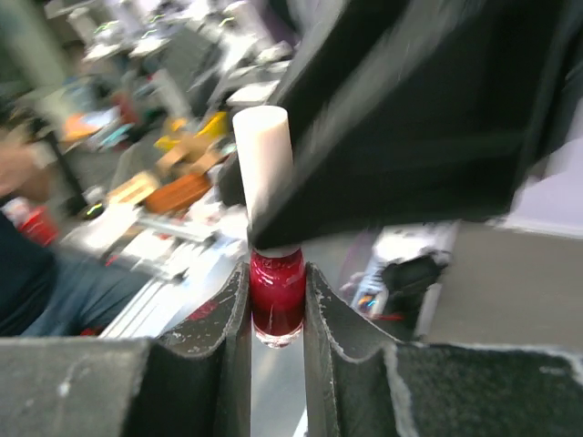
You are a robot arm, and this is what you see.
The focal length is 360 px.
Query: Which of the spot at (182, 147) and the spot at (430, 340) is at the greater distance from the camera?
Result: spot at (182, 147)
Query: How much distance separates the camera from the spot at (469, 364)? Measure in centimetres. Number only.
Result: 4
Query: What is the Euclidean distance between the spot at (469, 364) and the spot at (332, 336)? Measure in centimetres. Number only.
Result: 5
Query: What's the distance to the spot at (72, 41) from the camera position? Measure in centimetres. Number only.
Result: 380
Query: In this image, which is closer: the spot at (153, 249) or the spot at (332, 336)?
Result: spot at (332, 336)
